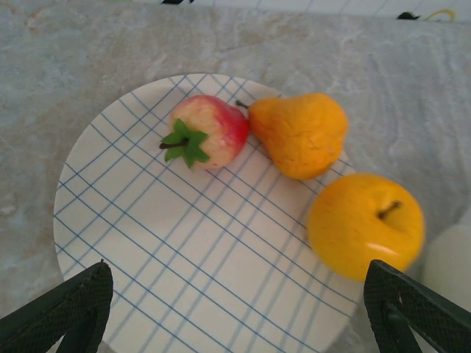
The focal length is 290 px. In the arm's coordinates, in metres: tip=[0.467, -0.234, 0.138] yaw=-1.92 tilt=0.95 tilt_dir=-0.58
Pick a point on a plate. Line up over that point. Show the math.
Plate: at (169, 243)
Going straight down, the gripper lands at: (185, 295)
Offset right in the picture ≈ -0.013 m
Offset up in the picture ≈ 0.036 m
Picture right, in the arm's axes = (cos(yaw), sin(yaw)) = (cos(-1.92), sin(-1.92)) = (-0.342, -0.940)
Picture up, in the arm's axes = (-sin(yaw), cos(yaw)) = (0.940, -0.342)
Move = offset right · picture right + offset up · picture up = -0.013 · (-0.342, -0.940) + 0.036 · (0.940, -0.342) = (0.038, 0.000) m
Goal = tip + move = (0.467, -0.234) + (0.038, 0.000) = (0.505, -0.234) m
Distance to move = √(0.038² + 0.000²) = 0.038 m
Lined up before moving (within 0.02 m)? 0.038 ≥ 0.02, so no
